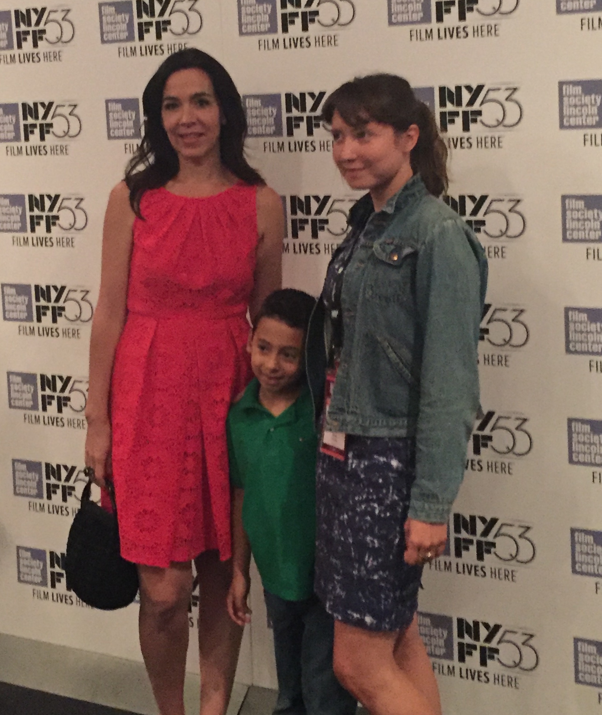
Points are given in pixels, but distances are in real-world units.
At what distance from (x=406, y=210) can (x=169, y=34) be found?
3.33 feet

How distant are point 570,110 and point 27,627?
211 centimetres

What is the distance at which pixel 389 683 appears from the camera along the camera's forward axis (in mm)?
1722

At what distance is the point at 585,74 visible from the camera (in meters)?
1.91

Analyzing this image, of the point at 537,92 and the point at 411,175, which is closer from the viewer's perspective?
the point at 411,175

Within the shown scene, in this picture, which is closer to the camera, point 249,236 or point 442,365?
point 442,365

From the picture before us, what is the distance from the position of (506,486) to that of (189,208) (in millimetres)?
958

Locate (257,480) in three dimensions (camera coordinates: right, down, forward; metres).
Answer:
(-0.09, 0.25, 1.87)

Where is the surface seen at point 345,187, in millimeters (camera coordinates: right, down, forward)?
(104, -398, 2169)

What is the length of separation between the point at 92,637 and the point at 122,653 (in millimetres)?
110

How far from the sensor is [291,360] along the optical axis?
5.97 feet

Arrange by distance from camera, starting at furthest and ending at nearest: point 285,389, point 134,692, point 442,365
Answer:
1. point 134,692
2. point 285,389
3. point 442,365

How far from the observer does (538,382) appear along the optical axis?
2.08 m

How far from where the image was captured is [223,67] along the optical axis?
204 cm

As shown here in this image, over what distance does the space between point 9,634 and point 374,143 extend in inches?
79.1

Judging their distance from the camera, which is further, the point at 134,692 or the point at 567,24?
the point at 134,692

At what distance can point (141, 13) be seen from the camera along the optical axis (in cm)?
231

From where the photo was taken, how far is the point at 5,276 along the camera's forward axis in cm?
263

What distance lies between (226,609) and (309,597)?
1.13 ft

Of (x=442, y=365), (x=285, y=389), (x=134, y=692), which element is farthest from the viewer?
(x=134, y=692)

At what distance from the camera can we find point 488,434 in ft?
7.04

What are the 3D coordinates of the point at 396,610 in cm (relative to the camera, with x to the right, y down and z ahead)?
(17, 45, 168)

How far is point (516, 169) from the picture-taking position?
6.59 feet
